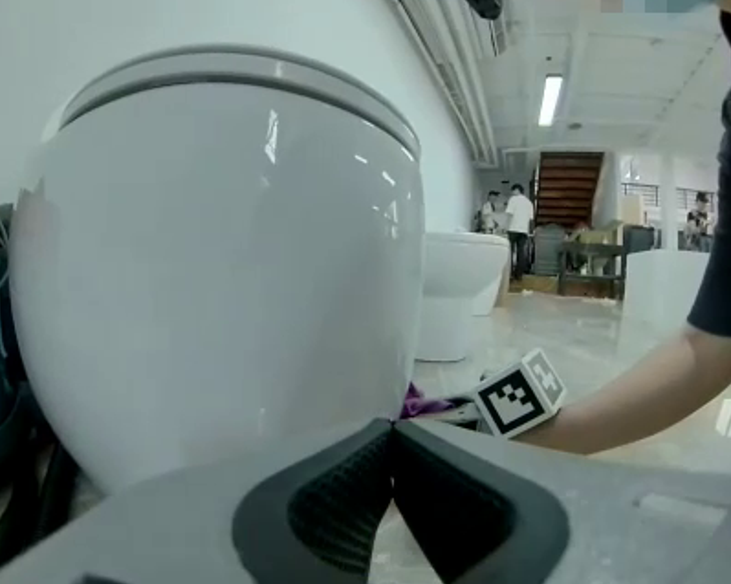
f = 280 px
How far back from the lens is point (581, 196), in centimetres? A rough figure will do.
465 centimetres.
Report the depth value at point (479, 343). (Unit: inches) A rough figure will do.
47 inches.
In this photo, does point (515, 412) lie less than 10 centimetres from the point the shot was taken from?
No.
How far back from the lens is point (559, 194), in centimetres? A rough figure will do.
484 centimetres.
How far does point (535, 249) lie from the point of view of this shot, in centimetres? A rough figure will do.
471 centimetres.
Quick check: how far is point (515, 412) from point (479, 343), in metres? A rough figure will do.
1.04 metres.
